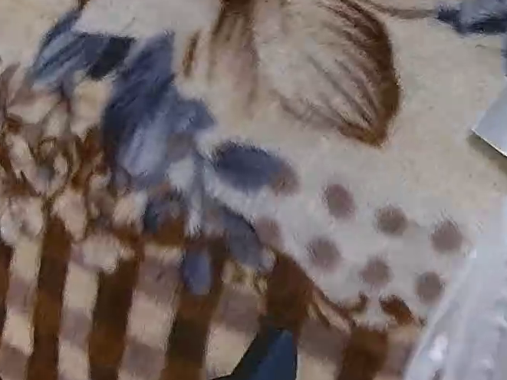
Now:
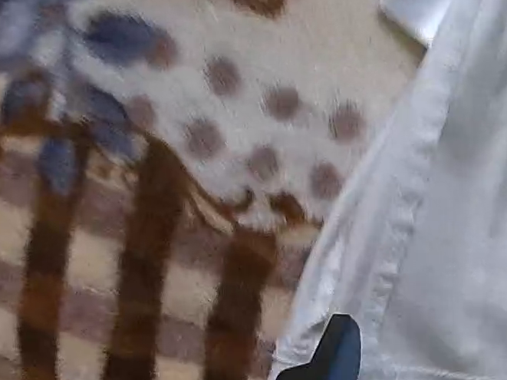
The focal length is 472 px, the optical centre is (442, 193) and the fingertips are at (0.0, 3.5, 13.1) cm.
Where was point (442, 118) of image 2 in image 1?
out of view
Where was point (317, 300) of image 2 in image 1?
out of view
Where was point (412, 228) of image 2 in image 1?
[504, 328]
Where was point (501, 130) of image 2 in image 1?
out of view
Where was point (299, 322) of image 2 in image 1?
out of view
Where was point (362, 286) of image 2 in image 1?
[463, 376]
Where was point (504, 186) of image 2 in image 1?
out of view
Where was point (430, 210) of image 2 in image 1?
out of view
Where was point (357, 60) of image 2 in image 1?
[454, 181]
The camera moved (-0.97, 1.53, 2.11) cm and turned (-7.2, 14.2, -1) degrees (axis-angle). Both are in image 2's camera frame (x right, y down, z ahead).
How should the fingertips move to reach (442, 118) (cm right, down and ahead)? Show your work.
In image 1: out of view, so can't triangulate
Estimated depth ~ 14.4 cm
Right of the camera = (x - centre x) * depth / focal length = (442 - 442) * 14.4 / 472 = 0.0 cm
Down from the camera = (y - centre y) * depth / focal length = (118 - 193) * 14.4 / 472 = -2.3 cm
From the fingertips = (right, down, depth) - fingertips = (0.0, -2.3, 14.4) - (0.0, 3.5, 13.1) = (0.0, -5.8, 1.3) cm
Between the fingers? no
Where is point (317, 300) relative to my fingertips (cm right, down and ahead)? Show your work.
In image 1: out of view, so can't triangulate
Estimated depth ~ 13.1 cm
Right of the camera ~ -3.6 cm
Down from the camera ~ 3.1 cm
From the fingertips = (right, down, depth) - fingertips = (-3.6, 3.1, 13.1) - (0.0, 3.5, 13.1) = (-3.6, -0.4, 0.0) cm
Between the fingers? maybe
